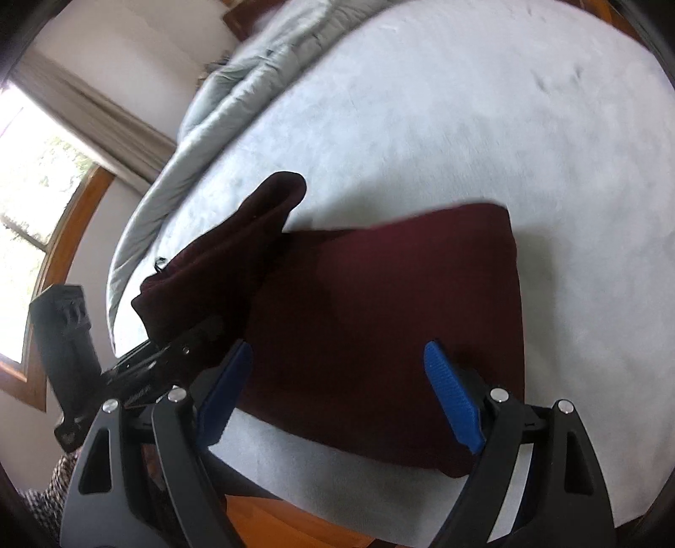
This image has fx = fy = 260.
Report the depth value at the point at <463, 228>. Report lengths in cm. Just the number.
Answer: 13.3
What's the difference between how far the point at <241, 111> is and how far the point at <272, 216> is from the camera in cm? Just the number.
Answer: 44.9
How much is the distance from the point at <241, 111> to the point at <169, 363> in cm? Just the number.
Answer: 80.3
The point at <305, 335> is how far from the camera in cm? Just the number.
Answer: 17.0
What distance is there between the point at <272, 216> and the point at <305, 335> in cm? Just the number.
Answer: 10.1
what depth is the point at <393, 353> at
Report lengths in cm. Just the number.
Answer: 13.9
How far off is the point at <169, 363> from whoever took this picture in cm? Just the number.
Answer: 13.1
